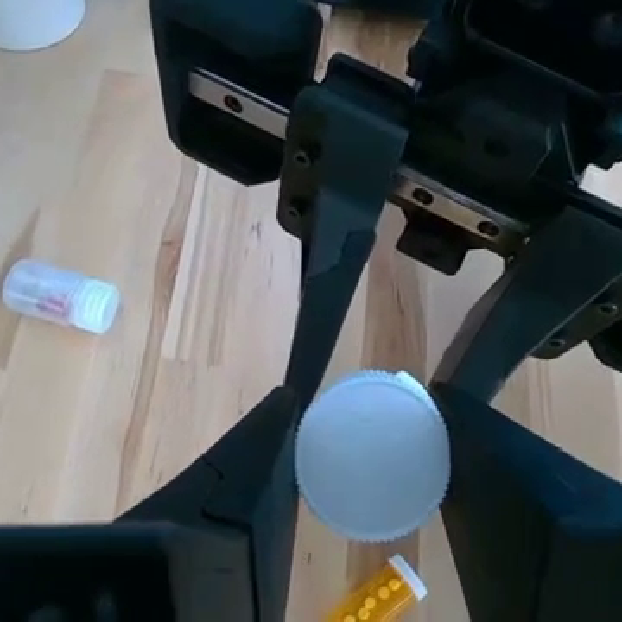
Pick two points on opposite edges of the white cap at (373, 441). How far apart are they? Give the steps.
Physical size: about 2.6 cm
Edges: (373, 372), (373, 539)
Size in the image = 539 - 372 = 167 px
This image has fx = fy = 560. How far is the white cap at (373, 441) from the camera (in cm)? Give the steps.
Depth = focal length * physical size / size in the image = 560 * 2.6 / 167 = 8.7 cm
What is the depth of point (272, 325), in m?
0.38
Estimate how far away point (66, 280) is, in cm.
35.2
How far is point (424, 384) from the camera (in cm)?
37.8
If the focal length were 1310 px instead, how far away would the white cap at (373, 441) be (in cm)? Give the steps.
Depth = focal length * physical size / size in the image = 1310 * 2.6 / 167 = 20.4 cm
